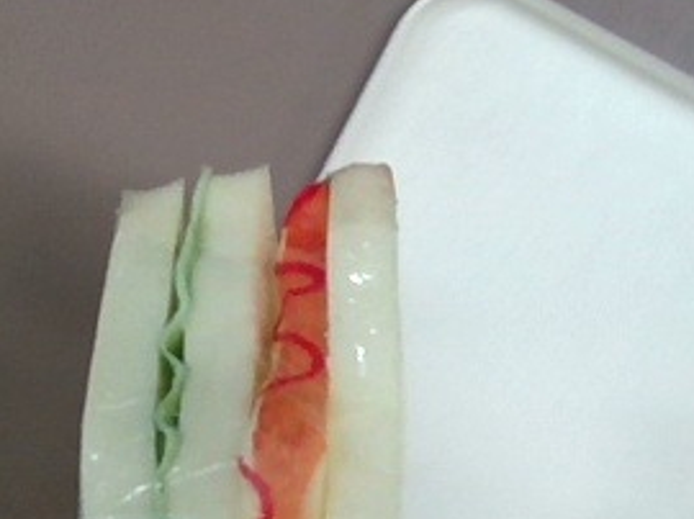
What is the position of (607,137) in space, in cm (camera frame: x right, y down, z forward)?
(10.3, -4.8, 39.4)

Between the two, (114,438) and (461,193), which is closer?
(114,438)

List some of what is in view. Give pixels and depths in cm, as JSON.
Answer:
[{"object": "sandwich", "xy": [242, 507], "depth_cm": 11.8}]

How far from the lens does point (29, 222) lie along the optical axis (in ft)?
1.33

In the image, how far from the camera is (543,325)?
402 mm

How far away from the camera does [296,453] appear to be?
0.12m

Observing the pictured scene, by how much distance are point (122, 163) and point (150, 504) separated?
0.985 ft

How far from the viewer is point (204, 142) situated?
1.322 feet

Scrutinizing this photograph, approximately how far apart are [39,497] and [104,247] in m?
0.11

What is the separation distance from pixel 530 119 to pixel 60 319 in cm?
20.6

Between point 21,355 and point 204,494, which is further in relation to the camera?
point 21,355

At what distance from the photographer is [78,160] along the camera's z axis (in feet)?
1.33

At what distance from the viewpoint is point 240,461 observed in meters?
0.12

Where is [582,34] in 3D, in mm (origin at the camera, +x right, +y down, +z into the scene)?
(92, -87, 390)

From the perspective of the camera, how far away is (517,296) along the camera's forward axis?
0.40 metres

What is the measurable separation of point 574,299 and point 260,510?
301 millimetres

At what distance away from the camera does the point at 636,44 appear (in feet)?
1.27

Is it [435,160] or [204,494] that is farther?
[435,160]
